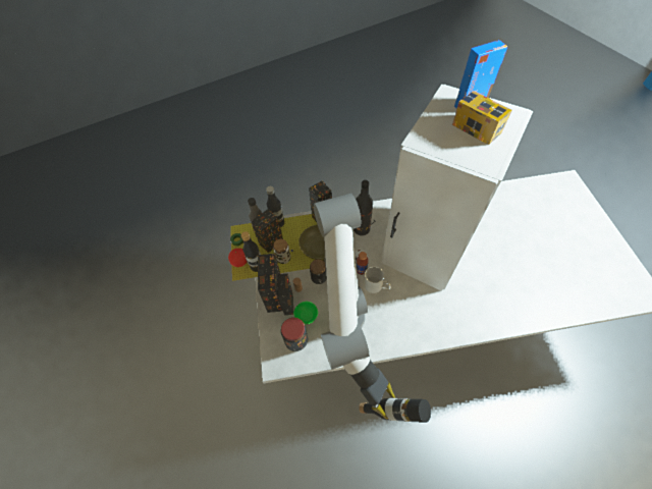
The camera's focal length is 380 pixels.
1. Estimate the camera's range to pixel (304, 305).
About 147 cm
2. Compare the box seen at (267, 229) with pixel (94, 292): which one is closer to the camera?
The box seen at (267, 229)
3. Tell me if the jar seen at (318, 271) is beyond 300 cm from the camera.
No
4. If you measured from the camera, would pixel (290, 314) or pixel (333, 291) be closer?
Pixel (333, 291)
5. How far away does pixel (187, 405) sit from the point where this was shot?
About 189 cm
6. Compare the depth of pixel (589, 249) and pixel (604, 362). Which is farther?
Pixel (604, 362)
